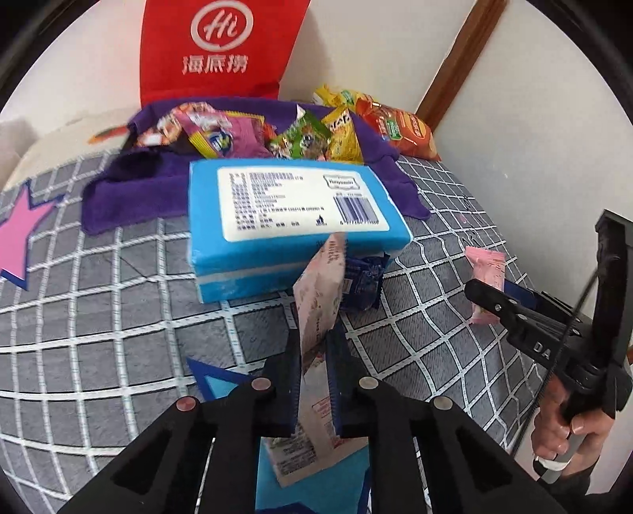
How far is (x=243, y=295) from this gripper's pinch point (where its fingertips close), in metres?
0.058

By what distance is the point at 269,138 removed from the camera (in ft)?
0.740

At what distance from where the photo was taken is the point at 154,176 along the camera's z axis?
0.629ft

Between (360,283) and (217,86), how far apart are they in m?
0.342

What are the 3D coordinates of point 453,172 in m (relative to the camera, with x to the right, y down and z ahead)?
(0.398, -0.289, 0.561)

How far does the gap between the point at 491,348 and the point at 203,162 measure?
320 millimetres

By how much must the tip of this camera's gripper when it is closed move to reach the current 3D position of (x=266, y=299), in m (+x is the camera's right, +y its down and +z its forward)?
(-0.032, -0.018, 0.036)

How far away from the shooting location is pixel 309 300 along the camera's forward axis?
10.3 cm

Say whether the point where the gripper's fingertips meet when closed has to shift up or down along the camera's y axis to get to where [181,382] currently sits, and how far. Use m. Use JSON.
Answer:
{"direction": "down", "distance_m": 0.031}

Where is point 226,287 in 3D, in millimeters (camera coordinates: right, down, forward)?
(-53, 8, 143)

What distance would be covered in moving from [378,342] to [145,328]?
0.169m

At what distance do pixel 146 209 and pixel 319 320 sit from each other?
0.169m

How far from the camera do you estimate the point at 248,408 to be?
0.206 feet

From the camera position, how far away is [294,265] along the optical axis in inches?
5.96

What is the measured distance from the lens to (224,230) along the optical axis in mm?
124

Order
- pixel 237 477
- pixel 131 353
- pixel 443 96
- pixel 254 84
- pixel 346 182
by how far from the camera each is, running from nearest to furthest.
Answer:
pixel 237 477
pixel 131 353
pixel 346 182
pixel 254 84
pixel 443 96

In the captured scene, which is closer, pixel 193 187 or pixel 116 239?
pixel 193 187

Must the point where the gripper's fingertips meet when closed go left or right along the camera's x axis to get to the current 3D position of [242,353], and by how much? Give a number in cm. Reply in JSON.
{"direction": "left", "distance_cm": 4.5}

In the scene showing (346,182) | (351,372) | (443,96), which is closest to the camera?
(351,372)

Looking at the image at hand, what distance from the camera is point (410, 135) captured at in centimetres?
36.6

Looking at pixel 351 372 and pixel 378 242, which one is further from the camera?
pixel 378 242

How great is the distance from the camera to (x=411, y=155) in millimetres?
397

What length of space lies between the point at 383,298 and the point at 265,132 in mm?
204

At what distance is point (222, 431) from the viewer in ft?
0.174

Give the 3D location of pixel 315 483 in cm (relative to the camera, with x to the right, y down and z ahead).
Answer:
(0.2, 12.8, 10.8)

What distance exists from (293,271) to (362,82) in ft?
1.781

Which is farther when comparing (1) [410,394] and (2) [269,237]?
(1) [410,394]
